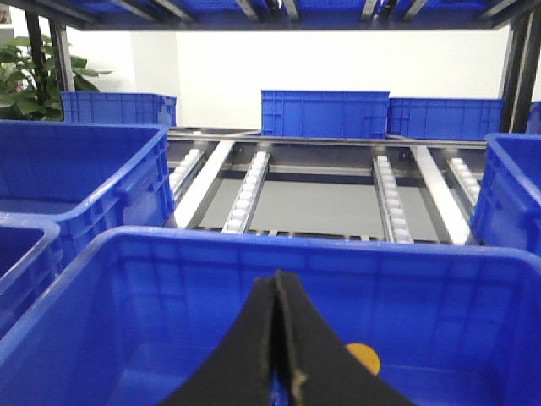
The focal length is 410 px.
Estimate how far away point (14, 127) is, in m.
0.745
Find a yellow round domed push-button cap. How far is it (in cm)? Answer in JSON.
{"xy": [365, 354], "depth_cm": 37.7}
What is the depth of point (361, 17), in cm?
165.6
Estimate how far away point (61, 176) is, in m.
0.775
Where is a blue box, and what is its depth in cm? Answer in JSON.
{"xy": [425, 118], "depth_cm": 151.4}
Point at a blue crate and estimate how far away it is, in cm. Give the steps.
Pixel: (318, 114)
Edge pixels: (262, 113), (385, 115)
Apparent size = sqrt((385 - 262)**2 + (115 - 113)**2) = 123 px
Real size ~ 38.3 cm
Depth = focal length * real size / apparent size = 410 * 38.3 / 123 = 127.7 cm
